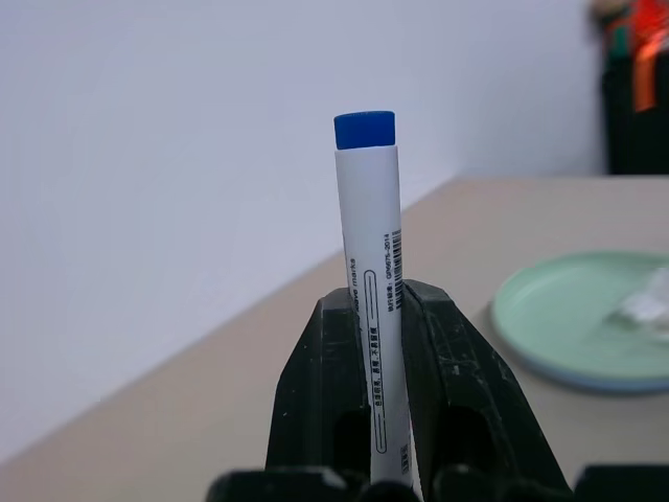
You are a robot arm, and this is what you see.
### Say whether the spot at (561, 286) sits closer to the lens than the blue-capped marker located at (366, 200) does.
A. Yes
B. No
B

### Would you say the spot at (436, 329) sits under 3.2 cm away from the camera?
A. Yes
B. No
B

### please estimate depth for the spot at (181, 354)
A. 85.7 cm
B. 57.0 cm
B

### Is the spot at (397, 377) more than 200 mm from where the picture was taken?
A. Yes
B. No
B

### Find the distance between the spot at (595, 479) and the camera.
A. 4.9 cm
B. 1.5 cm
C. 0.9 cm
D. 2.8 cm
A

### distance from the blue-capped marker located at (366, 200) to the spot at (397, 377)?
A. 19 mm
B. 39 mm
B

